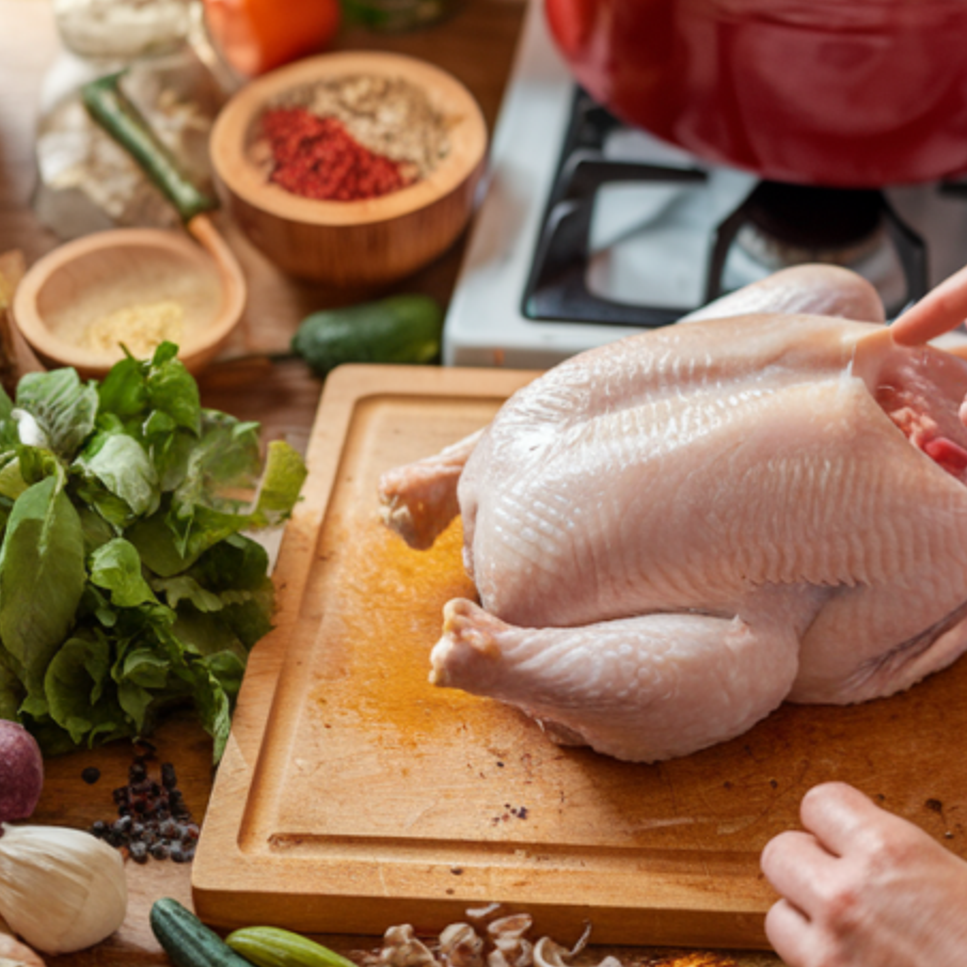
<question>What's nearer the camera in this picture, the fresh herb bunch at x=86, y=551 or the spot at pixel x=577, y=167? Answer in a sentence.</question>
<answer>Pretty sure it's the fresh herb bunch at x=86, y=551.</answer>
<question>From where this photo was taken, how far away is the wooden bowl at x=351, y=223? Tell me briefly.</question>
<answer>Roughly 1.290 metres.</answer>
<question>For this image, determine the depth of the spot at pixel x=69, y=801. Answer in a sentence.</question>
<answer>The camera is 1.113 metres from the spot at pixel x=69, y=801.</answer>
